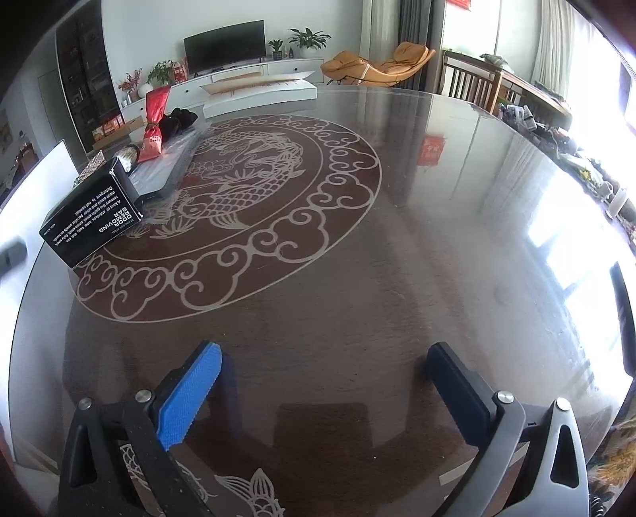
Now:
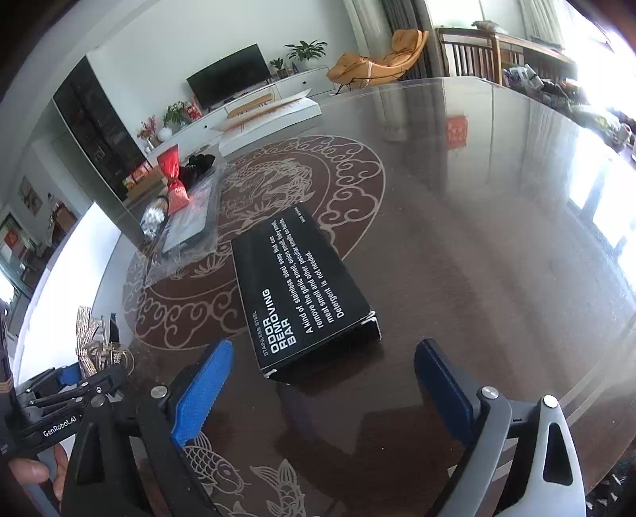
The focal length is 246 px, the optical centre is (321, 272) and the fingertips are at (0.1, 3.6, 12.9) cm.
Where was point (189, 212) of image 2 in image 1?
[156, 165]
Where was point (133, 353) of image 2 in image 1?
[73, 320]
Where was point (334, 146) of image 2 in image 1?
[328, 131]
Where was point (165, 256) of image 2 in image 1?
[124, 210]
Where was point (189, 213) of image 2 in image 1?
[157, 166]
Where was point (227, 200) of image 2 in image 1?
[204, 161]
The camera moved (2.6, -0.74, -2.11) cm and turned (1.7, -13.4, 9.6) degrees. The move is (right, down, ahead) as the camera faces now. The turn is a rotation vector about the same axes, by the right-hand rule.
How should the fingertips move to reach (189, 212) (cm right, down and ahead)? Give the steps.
In image 1: (156, 165)
Lens distortion: too large to triangulate
Estimated depth: about 28.1 cm
Right of the camera: about -17.4 cm
Down from the camera: about -8.0 cm
From the fingertips = (right, down, depth) - fingertips = (-17.4, -8.0, 28.1) - (0.1, 3.6, 12.9) = (-17.5, -11.6, 15.2) cm
Between the fingers? no
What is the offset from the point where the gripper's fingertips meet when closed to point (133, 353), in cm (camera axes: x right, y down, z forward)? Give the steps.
In image 1: (73, 320)
Lens distortion: too large to triangulate
Estimated depth: about 18.2 cm
Right of the camera: about -18.9 cm
Down from the camera: about 8.1 cm
From the fingertips = (right, down, depth) - fingertips = (-18.9, 8.1, 18.2) - (0.1, 3.6, 12.9) = (-19.0, 4.5, 5.3) cm
Between the fingers? no
